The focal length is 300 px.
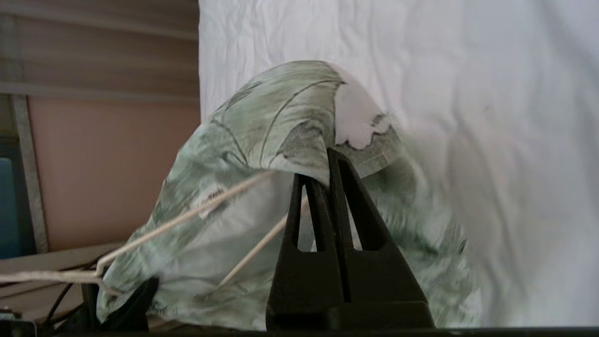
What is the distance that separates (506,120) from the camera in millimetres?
234

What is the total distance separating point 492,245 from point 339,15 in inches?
13.22

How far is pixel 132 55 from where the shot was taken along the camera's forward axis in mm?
1480

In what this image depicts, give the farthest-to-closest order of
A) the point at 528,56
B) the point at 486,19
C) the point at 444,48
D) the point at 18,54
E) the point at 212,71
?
the point at 18,54
the point at 212,71
the point at 444,48
the point at 486,19
the point at 528,56

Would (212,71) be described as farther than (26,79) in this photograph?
No

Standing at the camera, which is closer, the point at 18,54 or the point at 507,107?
the point at 507,107

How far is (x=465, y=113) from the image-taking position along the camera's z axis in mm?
265

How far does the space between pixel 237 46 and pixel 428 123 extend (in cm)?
51.5

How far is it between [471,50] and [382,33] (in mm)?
121

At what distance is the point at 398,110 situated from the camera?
0.339 metres

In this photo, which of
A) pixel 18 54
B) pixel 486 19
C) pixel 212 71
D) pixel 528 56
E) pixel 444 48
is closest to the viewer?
pixel 528 56

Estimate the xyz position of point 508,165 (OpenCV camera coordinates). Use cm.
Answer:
(16.1, -0.2, 23.1)

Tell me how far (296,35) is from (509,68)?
33.9cm

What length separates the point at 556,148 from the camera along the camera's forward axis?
0.688 ft

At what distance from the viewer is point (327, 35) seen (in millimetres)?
438

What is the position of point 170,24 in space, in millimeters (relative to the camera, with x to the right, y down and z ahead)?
(-637, -709, 1481)

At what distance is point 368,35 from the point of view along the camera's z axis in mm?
376

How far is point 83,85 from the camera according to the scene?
54.50 inches

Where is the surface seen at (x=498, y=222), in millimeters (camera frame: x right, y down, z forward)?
(157, 43, 237)

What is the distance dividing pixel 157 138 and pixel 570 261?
5.400 feet

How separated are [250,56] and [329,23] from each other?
0.245 meters

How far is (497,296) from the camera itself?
265mm
